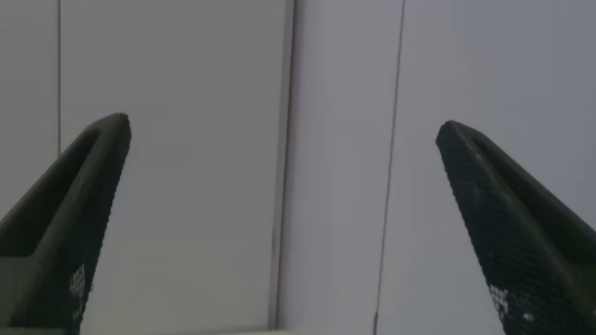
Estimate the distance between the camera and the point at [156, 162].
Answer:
approx. 750 mm
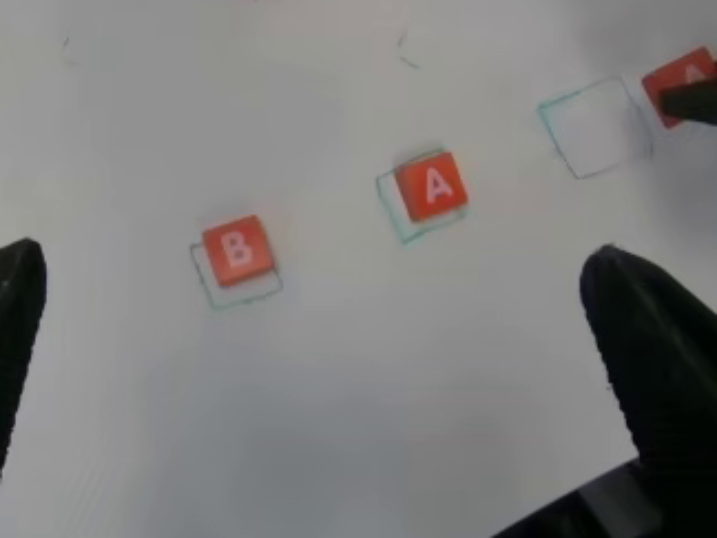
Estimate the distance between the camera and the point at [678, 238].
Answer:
approx. 451 mm
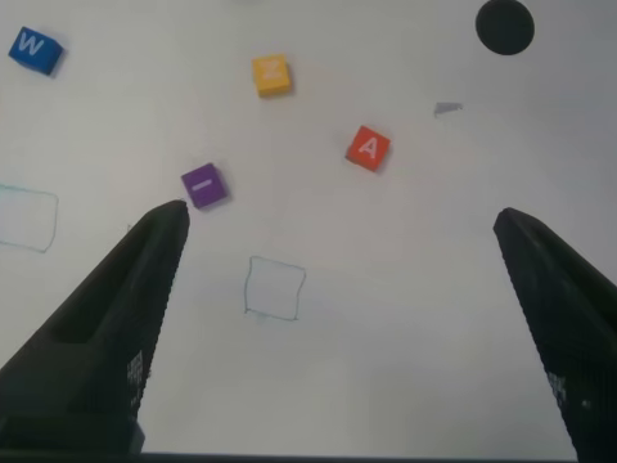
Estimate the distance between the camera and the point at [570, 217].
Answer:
approx. 395 mm
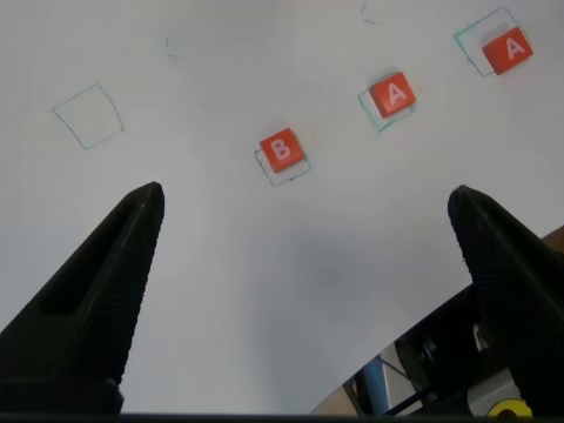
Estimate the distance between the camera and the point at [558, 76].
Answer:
approx. 360 mm
